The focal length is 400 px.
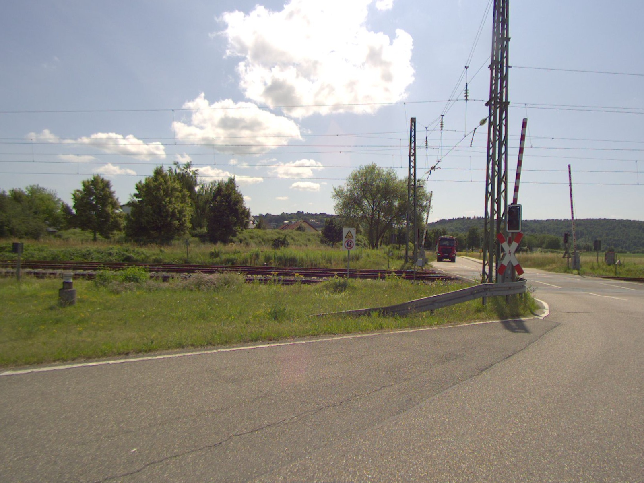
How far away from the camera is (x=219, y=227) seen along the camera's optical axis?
2109 inches

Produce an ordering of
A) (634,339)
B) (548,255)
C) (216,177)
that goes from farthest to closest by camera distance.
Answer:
(216,177) → (548,255) → (634,339)

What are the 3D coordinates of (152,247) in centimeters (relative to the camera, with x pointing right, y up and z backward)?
(-1363, -50, -3218)

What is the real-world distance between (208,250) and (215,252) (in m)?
0.69

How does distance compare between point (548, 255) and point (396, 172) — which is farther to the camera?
point (396, 172)

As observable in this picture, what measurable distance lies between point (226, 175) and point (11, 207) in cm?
2279

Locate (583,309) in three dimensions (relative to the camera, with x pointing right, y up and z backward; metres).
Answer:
(6.89, -1.71, -10.27)

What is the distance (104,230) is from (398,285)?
1594 inches

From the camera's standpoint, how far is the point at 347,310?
8.38m

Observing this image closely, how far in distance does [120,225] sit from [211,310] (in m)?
41.9

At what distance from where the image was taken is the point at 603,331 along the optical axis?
286 inches

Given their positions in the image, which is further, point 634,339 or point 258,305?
point 258,305

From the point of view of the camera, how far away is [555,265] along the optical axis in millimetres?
30194

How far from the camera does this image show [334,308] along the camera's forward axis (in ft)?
27.4

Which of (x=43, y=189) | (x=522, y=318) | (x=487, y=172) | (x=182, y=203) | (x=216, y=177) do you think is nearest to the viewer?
(x=522, y=318)

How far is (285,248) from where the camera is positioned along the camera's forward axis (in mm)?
30885

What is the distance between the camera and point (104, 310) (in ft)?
27.6

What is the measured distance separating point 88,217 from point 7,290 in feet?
112

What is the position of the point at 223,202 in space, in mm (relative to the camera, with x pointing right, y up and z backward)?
(-11987, 4543, -48598)

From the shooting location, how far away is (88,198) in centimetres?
4366

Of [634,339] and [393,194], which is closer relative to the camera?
[634,339]

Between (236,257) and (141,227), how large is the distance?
16541mm

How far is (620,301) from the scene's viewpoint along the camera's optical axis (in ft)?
39.7
